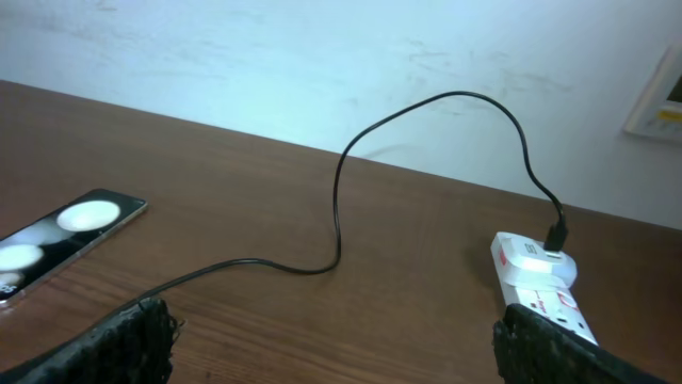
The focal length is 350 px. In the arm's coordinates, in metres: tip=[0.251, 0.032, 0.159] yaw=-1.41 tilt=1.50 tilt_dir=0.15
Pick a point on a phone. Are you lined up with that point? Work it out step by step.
Phone: at (41, 249)
Where the gripper would land if lowered straight down: below the image
Error right in the image: about -0.257 m
Error up in the image: about 0.183 m
Image right, in the arm's axes = (cos(yaw), sin(yaw)) = (cos(-1.41), sin(-1.41)) = (0.160, -0.987)
Image up, in the arm's axes = (-sin(yaw), cos(yaw)) = (0.987, 0.160)
Move = error right * image right + error up * image up = -0.257 * (0.160, -0.987) + 0.183 * (0.987, 0.160) = (0.140, 0.283) m
Goal = tip + move = (0.251, 0.032) + (0.140, 0.283) = (0.391, 0.315) m
Distance to move = sqrt(0.140^2 + 0.283^2) = 0.316 m
Lined up (within 0.02 m)? 0.316 >= 0.02, so no
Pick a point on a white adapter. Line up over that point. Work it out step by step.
White adapter: at (536, 271)
Where the gripper would land if lowered straight down: below the image
Error right in the image: about 0.210 m
Error up in the image: about 0.191 m
Image right, in the arm's axes = (cos(yaw), sin(yaw)) = (cos(-1.41), sin(-1.41)) = (0.160, -0.987)
Image up, in the arm's axes = (-sin(yaw), cos(yaw)) = (0.987, 0.160)
Move = error right * image right + error up * image up = 0.210 * (0.160, -0.987) + 0.191 * (0.987, 0.160) = (0.222, -0.177) m
Goal = tip + move = (0.251, 0.032) + (0.222, -0.177) = (0.473, -0.145) m
Distance to move = sqrt(0.222^2 + (-0.177)^2) = 0.284 m
Lined up to begin with (within 0.02 m)? 0.284 >= 0.02, so no
